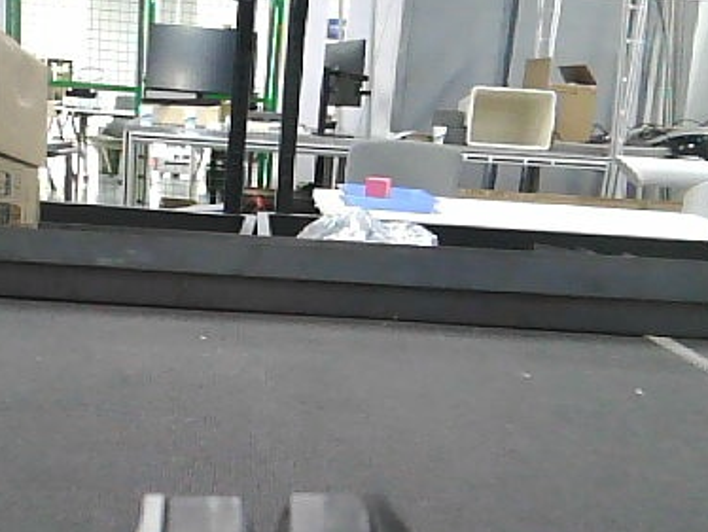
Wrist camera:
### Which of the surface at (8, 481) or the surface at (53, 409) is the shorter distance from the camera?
the surface at (8, 481)

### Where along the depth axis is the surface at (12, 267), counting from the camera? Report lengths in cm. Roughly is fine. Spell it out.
one hundred two centimetres

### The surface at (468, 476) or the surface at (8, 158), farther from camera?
the surface at (8, 158)

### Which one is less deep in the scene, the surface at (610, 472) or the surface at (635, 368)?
the surface at (610, 472)

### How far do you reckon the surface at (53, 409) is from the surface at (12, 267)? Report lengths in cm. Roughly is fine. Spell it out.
forty-two centimetres

